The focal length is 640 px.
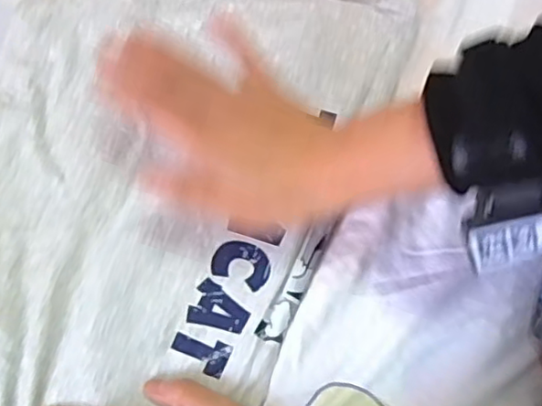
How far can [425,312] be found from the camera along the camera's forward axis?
16.00 inches

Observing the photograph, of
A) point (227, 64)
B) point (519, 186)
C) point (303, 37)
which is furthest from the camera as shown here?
point (303, 37)

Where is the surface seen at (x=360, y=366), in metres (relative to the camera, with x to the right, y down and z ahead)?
(0.059, 0.107, 0.409)

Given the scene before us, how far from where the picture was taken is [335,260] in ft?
1.375

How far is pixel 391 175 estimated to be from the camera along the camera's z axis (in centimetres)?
32.6

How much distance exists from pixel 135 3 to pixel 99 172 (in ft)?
0.399

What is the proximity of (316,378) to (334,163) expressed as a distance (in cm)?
15.5

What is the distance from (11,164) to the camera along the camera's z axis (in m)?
0.440

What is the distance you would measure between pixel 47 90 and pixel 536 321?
36.1cm

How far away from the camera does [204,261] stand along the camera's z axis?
1.355 ft

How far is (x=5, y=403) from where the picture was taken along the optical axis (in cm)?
39.6

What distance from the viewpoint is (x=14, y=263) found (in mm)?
419

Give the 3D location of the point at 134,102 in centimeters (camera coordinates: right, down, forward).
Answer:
(-7.5, -5.5, 36.9)

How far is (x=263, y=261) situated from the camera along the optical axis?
41.2 centimetres

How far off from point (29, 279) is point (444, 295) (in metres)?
0.267

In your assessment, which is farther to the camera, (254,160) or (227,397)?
(227,397)

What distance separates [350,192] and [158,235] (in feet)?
0.459

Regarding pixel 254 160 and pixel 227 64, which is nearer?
pixel 254 160

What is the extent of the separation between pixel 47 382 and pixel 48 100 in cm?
18.7

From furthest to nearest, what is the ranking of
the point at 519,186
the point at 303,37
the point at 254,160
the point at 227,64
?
1. the point at 303,37
2. the point at 227,64
3. the point at 254,160
4. the point at 519,186

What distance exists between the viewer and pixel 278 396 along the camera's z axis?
41.3 centimetres

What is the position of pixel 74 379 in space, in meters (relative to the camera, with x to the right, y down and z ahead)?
(-0.123, 0.111, 0.402)
